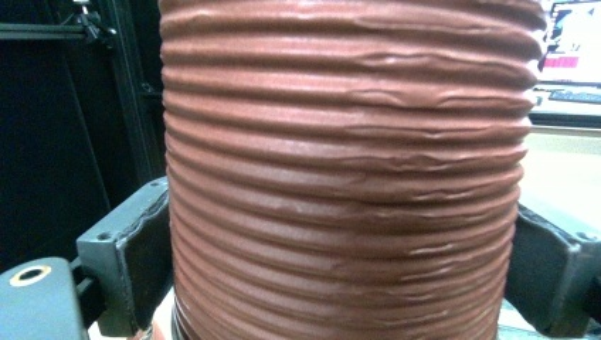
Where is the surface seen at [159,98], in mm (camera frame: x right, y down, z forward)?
(-530, -270, 1162)

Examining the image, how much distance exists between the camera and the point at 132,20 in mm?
1046

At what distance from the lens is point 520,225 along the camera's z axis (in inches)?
2.81

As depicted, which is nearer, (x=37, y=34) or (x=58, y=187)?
(x=37, y=34)

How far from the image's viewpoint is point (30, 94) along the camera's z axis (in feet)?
2.925

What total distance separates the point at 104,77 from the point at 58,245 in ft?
1.948

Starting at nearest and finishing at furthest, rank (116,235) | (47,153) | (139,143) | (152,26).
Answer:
1. (116,235)
2. (47,153)
3. (152,26)
4. (139,143)

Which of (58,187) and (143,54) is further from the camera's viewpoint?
(143,54)

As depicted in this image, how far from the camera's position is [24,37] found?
0.846 metres

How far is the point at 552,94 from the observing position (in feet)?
4.780

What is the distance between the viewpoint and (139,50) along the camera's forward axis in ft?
3.584

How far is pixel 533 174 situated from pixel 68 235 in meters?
1.817

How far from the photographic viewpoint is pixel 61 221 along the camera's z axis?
1.018 meters

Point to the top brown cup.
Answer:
(347, 170)

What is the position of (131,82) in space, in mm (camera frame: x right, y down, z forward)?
(-598, -308, 1088)

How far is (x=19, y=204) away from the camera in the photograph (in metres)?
0.907

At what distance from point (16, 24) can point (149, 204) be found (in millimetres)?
1122

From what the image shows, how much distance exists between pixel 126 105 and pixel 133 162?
0.779 ft
